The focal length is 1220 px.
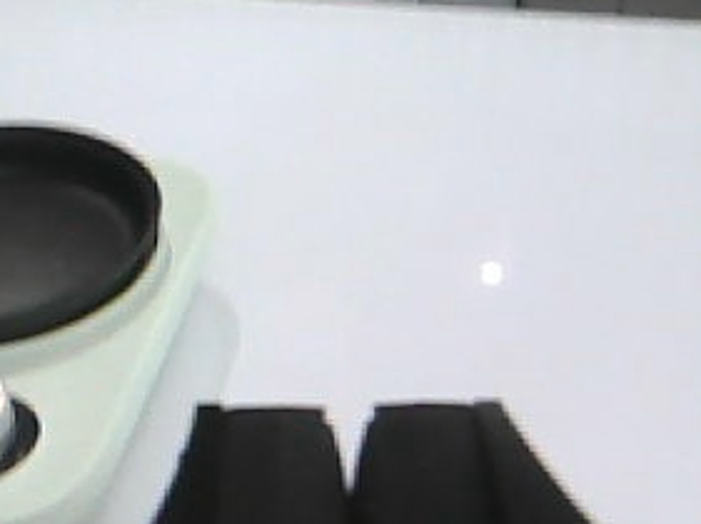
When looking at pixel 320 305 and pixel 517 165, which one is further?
pixel 517 165

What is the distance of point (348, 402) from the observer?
573 mm

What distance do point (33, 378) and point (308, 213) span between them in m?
0.240

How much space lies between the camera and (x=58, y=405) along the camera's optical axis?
0.486m

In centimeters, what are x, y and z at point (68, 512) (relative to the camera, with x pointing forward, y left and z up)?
(45.5, 10.3, -9.1)

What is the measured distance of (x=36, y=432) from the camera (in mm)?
471

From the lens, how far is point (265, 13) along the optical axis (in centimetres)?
92.9

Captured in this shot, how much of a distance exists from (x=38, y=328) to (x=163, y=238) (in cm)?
8.2

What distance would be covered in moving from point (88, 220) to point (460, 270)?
0.200 meters

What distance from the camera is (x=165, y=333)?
0.537 m

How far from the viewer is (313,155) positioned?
0.754 metres

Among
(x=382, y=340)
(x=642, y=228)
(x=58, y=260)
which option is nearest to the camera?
(x=58, y=260)

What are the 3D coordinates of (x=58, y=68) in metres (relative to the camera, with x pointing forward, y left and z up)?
(0.839, 0.203, 0.134)

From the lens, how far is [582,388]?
0.588 metres

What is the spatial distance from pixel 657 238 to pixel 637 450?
172 millimetres

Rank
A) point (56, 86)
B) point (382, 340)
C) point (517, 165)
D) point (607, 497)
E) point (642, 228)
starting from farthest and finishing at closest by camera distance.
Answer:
point (56, 86)
point (517, 165)
point (642, 228)
point (382, 340)
point (607, 497)

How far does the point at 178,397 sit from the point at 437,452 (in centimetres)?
47.9

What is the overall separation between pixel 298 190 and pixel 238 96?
0.411 ft

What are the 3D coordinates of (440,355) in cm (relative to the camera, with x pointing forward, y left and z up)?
(60.4, -4.4, -4.6)

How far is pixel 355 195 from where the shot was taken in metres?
0.718

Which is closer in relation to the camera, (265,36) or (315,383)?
(315,383)

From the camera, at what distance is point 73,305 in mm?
519
